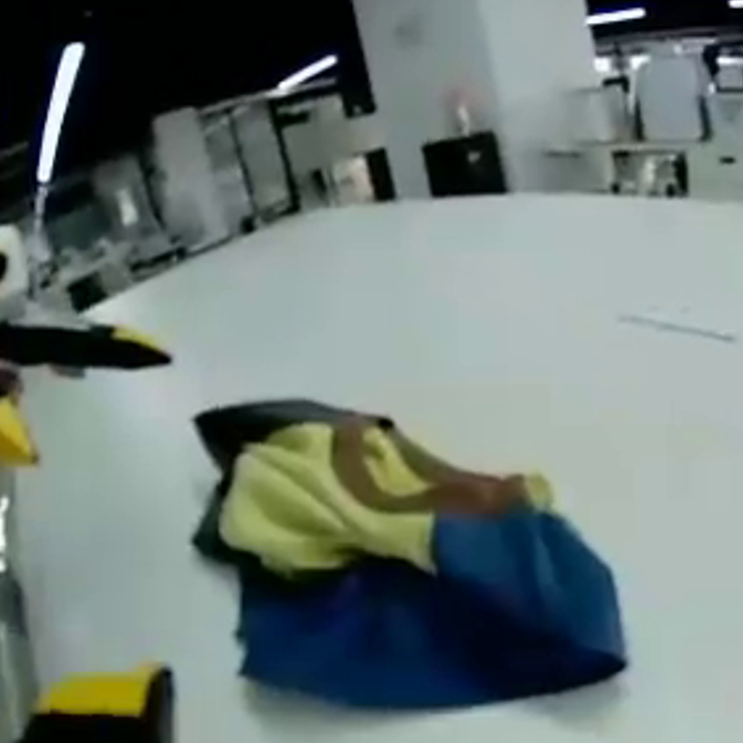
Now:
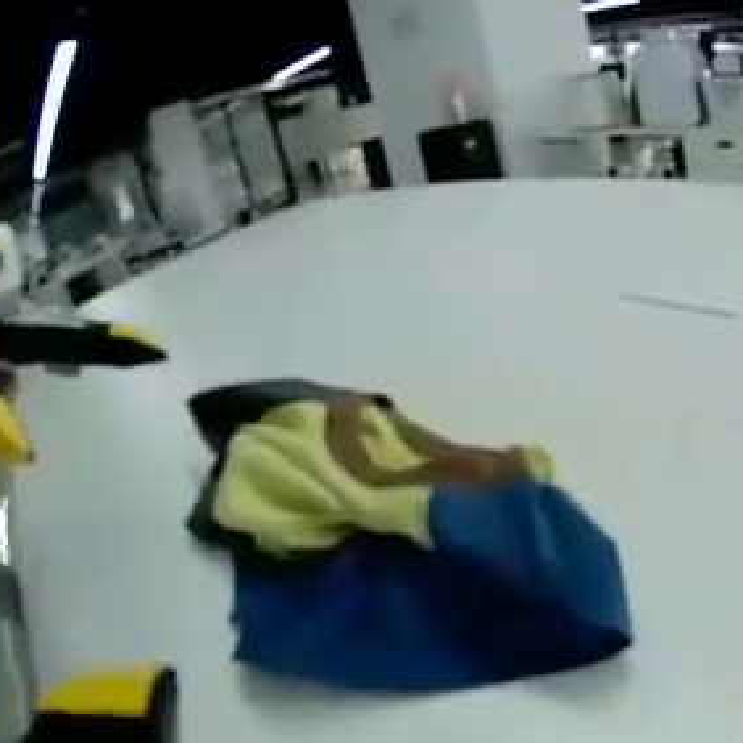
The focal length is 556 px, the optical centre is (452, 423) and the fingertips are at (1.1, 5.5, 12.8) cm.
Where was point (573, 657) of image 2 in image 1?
[570, 679]
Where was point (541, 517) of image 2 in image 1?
[541, 547]
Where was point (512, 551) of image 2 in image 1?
[512, 580]
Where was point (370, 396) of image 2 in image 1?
[373, 418]
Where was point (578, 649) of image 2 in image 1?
[575, 672]
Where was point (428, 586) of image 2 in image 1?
[430, 610]
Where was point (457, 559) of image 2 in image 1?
[459, 587]
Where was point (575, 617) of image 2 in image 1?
[573, 643]
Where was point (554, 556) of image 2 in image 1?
[553, 585]
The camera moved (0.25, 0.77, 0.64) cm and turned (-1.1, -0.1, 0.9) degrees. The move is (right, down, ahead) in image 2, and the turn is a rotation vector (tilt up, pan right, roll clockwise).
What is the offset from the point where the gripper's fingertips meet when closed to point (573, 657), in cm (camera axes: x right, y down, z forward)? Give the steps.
In image 1: (570, 679)
Lens distortion: too large to triangulate
Depth ≈ 20.4 cm
Right of the camera ≈ 4.8 cm
Down from the camera ≈ 9.3 cm
Offset = (right, down, depth) − fingertips = (4.8, 9.3, 20.4) − (1.1, 5.5, 12.8) = (3.7, 3.8, 7.6) cm
Would the fingertips close on that exact spot? no
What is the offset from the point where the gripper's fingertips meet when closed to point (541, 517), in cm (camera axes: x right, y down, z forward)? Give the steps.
In image 1: (541, 547)
Lens distortion: too large to triangulate
Depth ≈ 21.7 cm
Right of the camera = (x − centre x) × depth / focal length = (541 − 452) × 21.7 / 556 = 3.5 cm
Down from the camera = (y − centre y) × depth / focal length = (517 − 423) × 21.7 / 556 = 3.7 cm
Offset = (right, down, depth) − fingertips = (3.5, 3.7, 21.7) − (1.1, 5.5, 12.8) = (2.4, -1.8, 8.9) cm
Would the fingertips close on that exact spot? no
